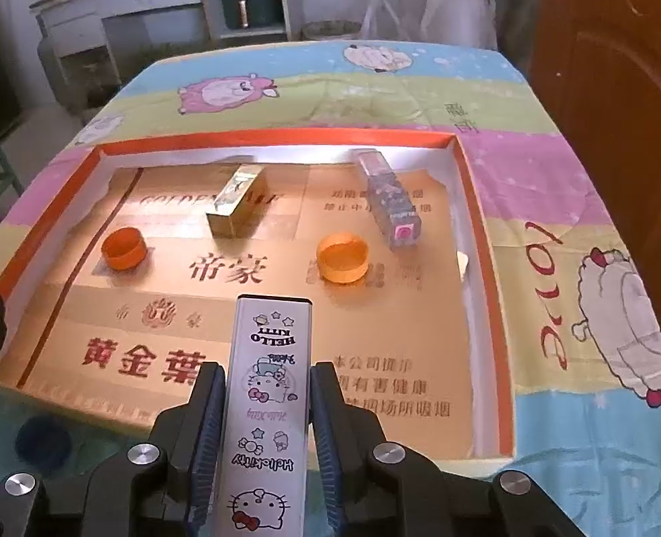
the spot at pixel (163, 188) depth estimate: 31 centimetres.
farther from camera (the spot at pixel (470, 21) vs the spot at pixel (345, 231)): The spot at pixel (470, 21).
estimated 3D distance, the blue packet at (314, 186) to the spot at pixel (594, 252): Can't see any blue packet.
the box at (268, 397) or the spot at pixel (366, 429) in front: The spot at pixel (366, 429).
